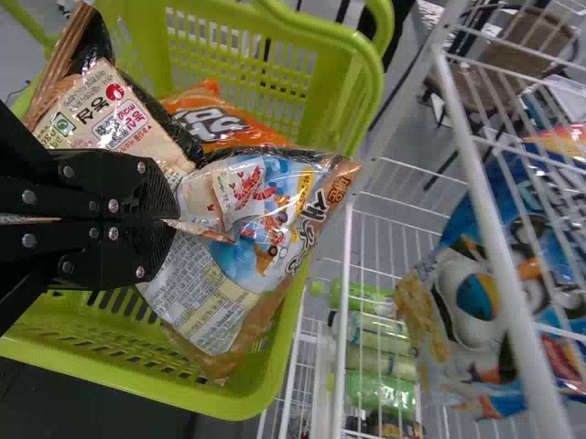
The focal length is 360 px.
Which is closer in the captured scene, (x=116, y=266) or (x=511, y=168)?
(x=116, y=266)

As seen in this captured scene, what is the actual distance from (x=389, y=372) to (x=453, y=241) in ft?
1.139

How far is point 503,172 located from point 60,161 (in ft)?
1.399

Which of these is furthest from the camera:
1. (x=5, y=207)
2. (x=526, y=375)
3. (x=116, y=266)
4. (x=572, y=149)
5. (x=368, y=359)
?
(x=368, y=359)

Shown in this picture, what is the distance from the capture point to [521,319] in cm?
17.1

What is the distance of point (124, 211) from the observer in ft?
0.446

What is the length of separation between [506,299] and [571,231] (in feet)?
0.716

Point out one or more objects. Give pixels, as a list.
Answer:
- snack bag (276, 224)
- basket (248, 402)

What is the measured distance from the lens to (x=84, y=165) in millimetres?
116

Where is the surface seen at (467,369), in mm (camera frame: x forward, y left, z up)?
(373, -177, -160)

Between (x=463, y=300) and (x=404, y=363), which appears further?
(x=404, y=363)

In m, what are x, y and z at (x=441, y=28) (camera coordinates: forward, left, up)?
(0.386, -0.156, 0.204)

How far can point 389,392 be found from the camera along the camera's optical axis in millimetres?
649

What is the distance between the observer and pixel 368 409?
63.9cm

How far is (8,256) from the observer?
0.291 ft

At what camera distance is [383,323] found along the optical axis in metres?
0.702

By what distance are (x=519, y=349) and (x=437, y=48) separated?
33.6 cm

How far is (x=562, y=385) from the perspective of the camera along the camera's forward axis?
1.006 feet
